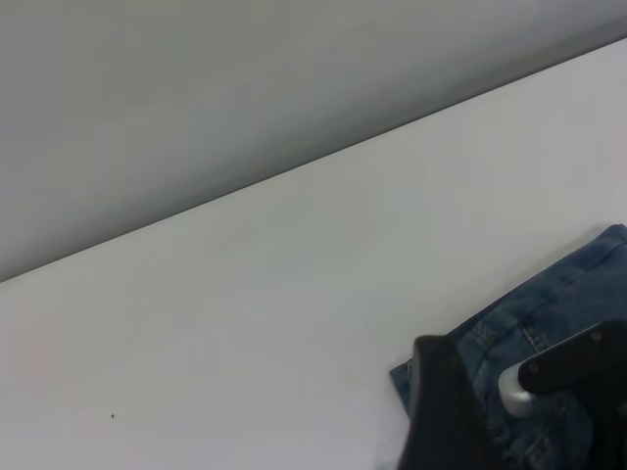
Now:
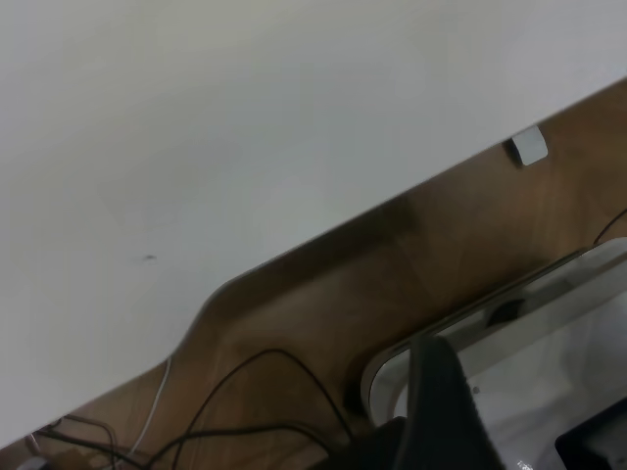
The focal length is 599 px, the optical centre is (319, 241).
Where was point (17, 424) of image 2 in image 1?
out of view
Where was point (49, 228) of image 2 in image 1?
out of view
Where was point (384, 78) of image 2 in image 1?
out of view
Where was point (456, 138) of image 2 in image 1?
out of view
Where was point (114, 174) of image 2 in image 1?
out of view
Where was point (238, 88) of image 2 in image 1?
out of view
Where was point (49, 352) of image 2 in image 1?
out of view
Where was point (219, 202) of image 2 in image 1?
out of view
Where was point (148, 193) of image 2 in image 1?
out of view
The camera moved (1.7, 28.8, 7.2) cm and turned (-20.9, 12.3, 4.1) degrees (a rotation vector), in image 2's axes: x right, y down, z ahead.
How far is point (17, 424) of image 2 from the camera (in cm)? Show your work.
Match in image 1: out of view, so can't triangulate
Depth by eye: about 35.4 cm
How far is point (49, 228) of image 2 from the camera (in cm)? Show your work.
Match in image 1: out of view, so can't triangulate
Depth by eye: about 37.3 cm
